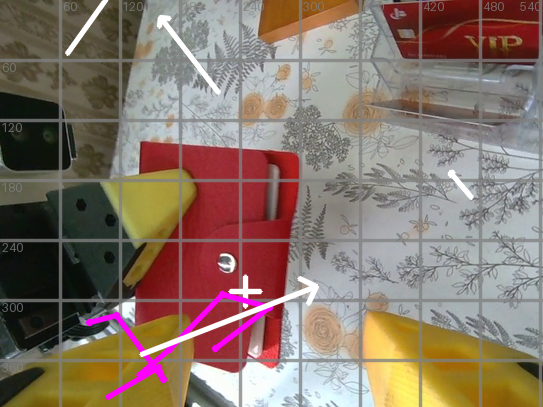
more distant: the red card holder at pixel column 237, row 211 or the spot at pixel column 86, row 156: the spot at pixel column 86, row 156
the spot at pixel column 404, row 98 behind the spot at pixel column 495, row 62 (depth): 62 mm
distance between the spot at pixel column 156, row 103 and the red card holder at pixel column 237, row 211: 458 mm
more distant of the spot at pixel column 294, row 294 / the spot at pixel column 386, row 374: the spot at pixel column 294, row 294
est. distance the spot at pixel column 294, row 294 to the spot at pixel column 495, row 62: 238 mm
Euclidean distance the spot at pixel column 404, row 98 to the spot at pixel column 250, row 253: 199 mm
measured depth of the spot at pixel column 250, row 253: 150 mm
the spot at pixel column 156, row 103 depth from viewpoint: 542 mm
